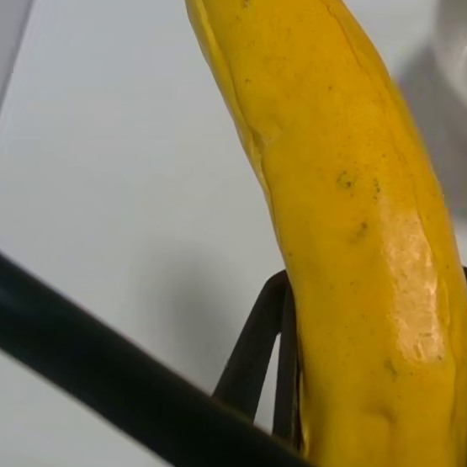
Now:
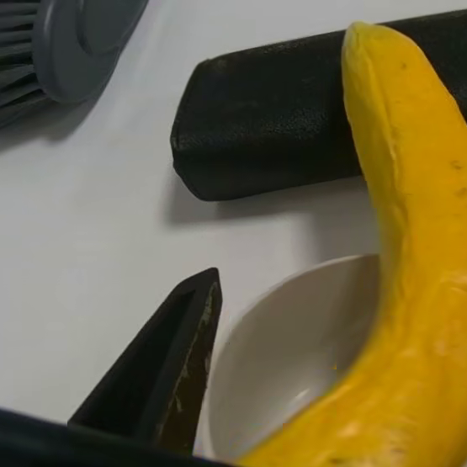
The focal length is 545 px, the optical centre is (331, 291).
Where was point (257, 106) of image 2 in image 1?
out of view
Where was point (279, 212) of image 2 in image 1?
out of view
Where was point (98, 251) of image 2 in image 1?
out of view
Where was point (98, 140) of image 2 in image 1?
out of view
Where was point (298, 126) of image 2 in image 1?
out of view
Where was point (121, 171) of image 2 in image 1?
out of view
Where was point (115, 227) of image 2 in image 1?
out of view
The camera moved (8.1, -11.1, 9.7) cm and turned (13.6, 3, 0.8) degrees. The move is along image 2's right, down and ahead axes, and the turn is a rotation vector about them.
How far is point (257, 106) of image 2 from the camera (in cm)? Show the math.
Match in image 1: out of view, so can't triangulate
Depth ≈ 22.9 cm
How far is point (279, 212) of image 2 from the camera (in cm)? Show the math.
Match in image 1: out of view, so can't triangulate
Depth ≈ 26.1 cm
